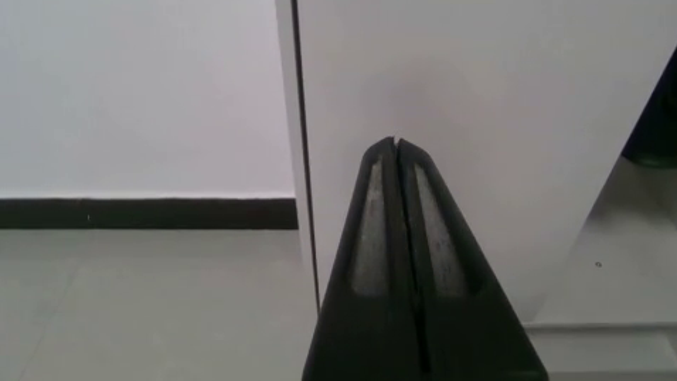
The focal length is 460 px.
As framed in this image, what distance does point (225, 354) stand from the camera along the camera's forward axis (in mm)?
703

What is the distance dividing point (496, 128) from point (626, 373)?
1.829 ft

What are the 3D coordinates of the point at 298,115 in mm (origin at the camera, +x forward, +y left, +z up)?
(326, 28, 53)

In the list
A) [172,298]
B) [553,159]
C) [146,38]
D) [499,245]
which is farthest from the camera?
[172,298]

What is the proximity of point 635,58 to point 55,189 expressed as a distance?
2.784ft

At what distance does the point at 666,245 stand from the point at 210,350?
679 mm

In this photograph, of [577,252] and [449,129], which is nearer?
[449,129]

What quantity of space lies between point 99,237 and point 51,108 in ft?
0.853

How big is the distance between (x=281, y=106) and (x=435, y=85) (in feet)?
1.280

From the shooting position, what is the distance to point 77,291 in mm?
778

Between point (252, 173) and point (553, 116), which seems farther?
point (252, 173)

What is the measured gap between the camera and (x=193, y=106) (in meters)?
0.682

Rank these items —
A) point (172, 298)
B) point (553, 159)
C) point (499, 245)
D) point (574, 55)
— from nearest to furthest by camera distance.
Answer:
point (574, 55) < point (553, 159) < point (499, 245) < point (172, 298)

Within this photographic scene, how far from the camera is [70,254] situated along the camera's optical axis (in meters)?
0.826

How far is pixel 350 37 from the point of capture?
0.290 m

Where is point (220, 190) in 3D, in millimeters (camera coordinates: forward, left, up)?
(796, 200, 1)

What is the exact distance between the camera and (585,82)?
31.7cm

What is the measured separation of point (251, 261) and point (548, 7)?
643 mm

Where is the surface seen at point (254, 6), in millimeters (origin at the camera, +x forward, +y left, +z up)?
(574, 105, 230)

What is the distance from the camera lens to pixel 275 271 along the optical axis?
794 mm

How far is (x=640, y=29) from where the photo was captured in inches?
11.33

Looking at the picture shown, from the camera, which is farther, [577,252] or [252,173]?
[252,173]

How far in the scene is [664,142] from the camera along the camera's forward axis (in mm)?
436
